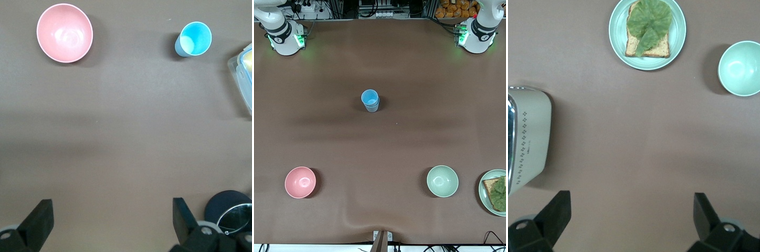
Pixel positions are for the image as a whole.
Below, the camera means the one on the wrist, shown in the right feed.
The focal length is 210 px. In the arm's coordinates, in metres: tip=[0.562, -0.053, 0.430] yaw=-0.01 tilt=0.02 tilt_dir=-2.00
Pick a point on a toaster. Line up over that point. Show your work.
Toaster: pixel (508, 141)
Where the gripper would land: (643, 130)
Error right in the image ~ -0.272 m
Error up in the image ~ 0.005 m (measured in the arm's xy plane; from this camera angle, the point appears below the landing spot)
Image right, in the arm's axes = (cos(yaw), sin(yaw)) = (cos(-0.01), sin(-0.01)) = (1.000, -0.010)
Image up, in the arm's axes = (-sin(yaw), cos(yaw)) = (0.010, 1.000)
Move = error right * image right + error up * image up = -0.272 * (1.000, -0.010) + 0.005 * (0.010, 1.000) = (-0.272, 0.008) m
New position = tip + move = (0.562, -0.053) + (-0.272, 0.008) = (0.290, -0.045) m
Length of the move = sqrt((-0.272)**2 + 0.008**2) = 0.272 m
Lined up before the move (within 0.02 m)? 0.272 >= 0.02, so no
